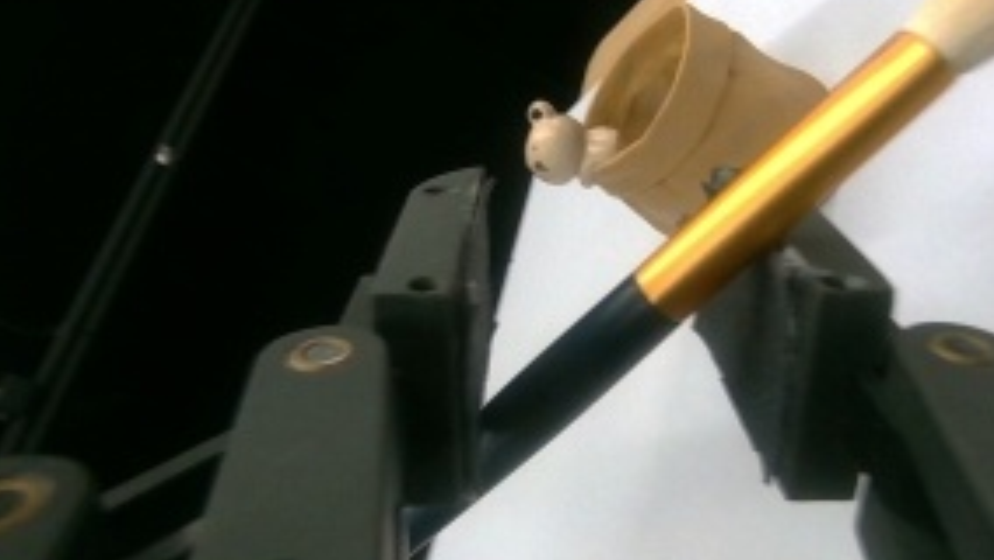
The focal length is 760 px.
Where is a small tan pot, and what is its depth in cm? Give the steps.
Location: (698, 99)
Edge pixels: (606, 191), (752, 45)
Apparent span = sqrt((752 - 606)^2 + (191 - 45)^2) = 206 px
Real span: about 7.5 cm
Distance = focal length * real span / apparent span = 760 * 7.5 / 206 = 27.7 cm
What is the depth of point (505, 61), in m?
1.423
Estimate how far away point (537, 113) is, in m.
0.295
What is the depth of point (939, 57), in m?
0.080
